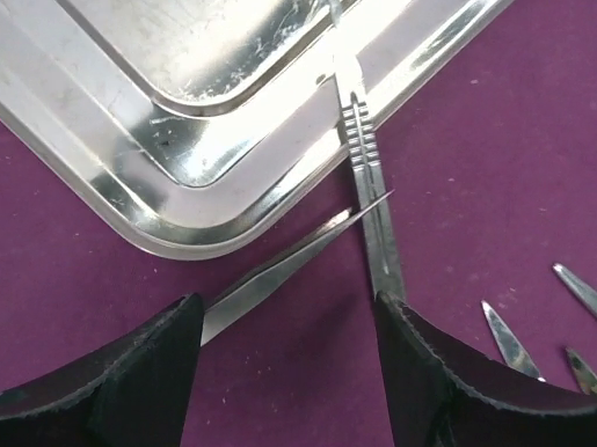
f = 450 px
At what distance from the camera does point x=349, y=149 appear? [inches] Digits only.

6.2

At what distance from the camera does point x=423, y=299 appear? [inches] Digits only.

6.6

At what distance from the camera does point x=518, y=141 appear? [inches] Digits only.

6.5

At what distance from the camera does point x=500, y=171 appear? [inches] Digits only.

6.5

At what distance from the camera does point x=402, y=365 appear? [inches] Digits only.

4.3

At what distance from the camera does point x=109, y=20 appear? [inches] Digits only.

5.8

